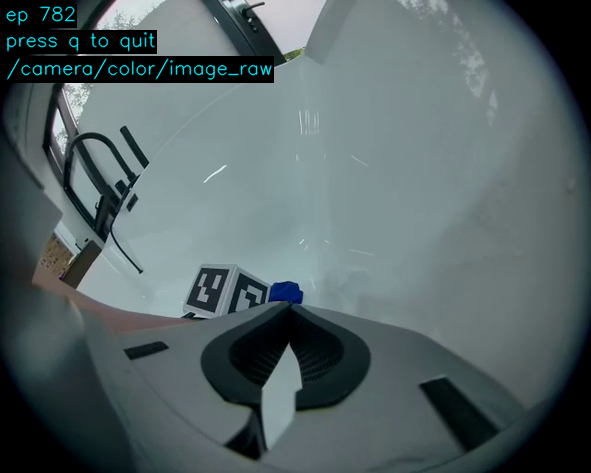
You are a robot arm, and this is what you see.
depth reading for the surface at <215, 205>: 0.344 meters.
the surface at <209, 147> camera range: 0.270 meters.
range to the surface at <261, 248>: 0.402 meters.
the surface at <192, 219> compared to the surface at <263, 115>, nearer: The surface at <263, 115>.
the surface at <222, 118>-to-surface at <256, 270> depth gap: 0.187 meters.
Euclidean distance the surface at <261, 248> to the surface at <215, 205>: 0.176 meters.
